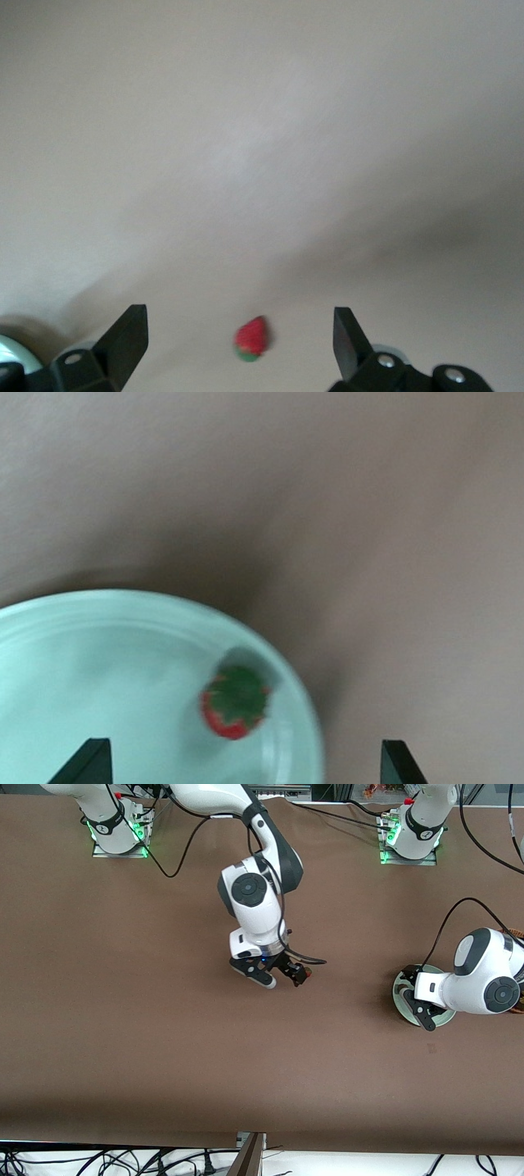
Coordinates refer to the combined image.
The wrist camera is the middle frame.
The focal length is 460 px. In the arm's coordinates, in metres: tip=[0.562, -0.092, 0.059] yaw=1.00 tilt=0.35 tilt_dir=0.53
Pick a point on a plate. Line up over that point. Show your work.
Plate: pixel (36, 689)
Spot straight below the gripper: (223, 693)
Offset right in the picture ≈ -0.078 m
Offset up in the picture ≈ 0.008 m
Picture right, in the arm's axes = (cos(yaw), sin(yaw)) = (cos(1.00), sin(1.00)) = (0.540, 0.841)
Picture up, in the arm's axes = (-sin(yaw), cos(yaw)) = (-0.841, 0.540)
Move = offset right × picture right + offset up × picture up = -0.078 × (0.540, 0.841) + 0.008 × (-0.841, 0.540) = (-0.049, -0.061) m
Target = tip + move = (0.562, -0.092) + (-0.049, -0.061) = (0.513, -0.153) m
Length of the move = √((-0.049)² + (-0.061)²) = 0.078 m
Lined up before the move (within 0.02 m)? 0.078 ≥ 0.02, so no
